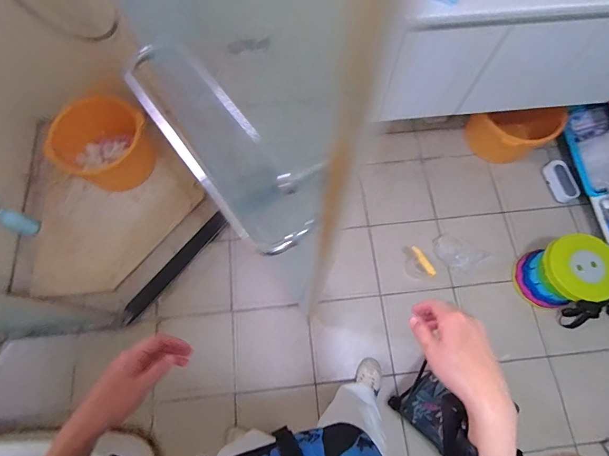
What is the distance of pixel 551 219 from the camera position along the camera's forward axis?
1.516m

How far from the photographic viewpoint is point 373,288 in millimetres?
1454

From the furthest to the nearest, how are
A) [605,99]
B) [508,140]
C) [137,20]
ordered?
[508,140], [137,20], [605,99]

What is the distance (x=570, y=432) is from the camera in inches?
50.29

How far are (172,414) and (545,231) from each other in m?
1.707

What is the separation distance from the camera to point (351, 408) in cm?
96.0

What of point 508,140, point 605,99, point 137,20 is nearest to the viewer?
point 605,99

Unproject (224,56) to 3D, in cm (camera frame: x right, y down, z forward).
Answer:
(-34.4, -74.0, 150.1)

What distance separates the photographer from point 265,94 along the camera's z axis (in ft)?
5.483

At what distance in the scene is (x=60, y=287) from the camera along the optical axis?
57.03 inches

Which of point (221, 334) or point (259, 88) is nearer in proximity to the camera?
point (221, 334)

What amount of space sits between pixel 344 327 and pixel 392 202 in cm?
58.8

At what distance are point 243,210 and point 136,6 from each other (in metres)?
0.871

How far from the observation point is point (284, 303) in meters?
1.450

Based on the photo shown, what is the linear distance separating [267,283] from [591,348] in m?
1.289

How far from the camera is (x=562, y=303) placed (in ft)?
4.288

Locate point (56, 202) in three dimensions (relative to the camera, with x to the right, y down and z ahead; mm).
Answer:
(-1104, -110, 1563)

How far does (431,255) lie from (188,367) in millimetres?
1087

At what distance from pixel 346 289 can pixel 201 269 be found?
0.622 m

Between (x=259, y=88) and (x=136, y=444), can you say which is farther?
(x=259, y=88)

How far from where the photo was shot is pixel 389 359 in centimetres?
136.0

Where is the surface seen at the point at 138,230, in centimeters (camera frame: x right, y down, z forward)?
(-73.4, 1.2, 154.8)
